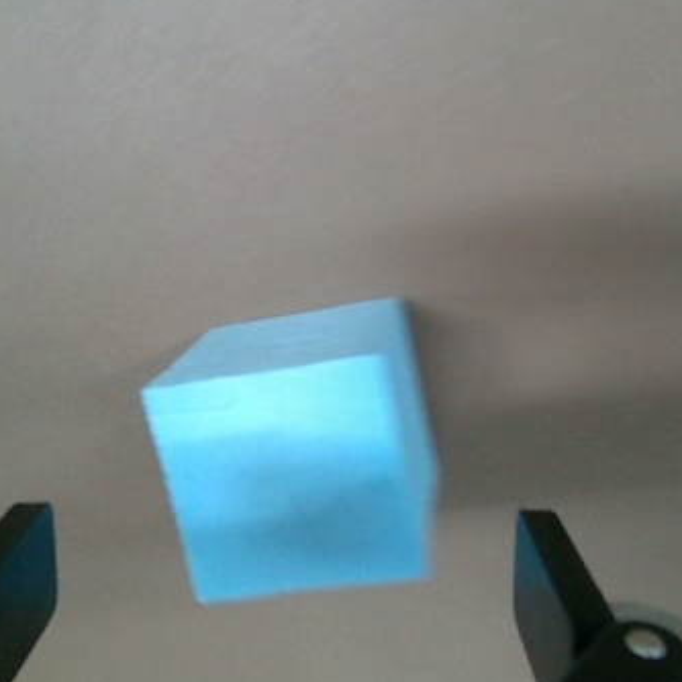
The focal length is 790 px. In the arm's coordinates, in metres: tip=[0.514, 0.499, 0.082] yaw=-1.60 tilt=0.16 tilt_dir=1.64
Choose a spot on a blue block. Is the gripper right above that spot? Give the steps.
Blue block: pixel (286, 419)
Spot straight below the gripper: (314, 475)
Error right in the picture ≈ -0.007 m
Error up in the picture ≈ 0.014 m
Picture right, in the arm's axes = (cos(yaw), sin(yaw)) = (cos(-1.60), sin(-1.60)) = (-0.029, -1.000)
Picture up, in the arm's axes = (-sin(yaw), cos(yaw)) = (1.000, -0.029)
Move = error right × picture right + error up × picture up = -0.007 × (-0.029, -1.000) + 0.014 × (1.000, -0.029) = (0.014, 0.007) m
New position = tip + move = (0.514, 0.499) + (0.014, 0.007) = (0.528, 0.506) m
Length of the move = √(0.014² + 0.007²) = 0.016 m
Lined up (within 0.02 m)? 0.016 < 0.02, so yes
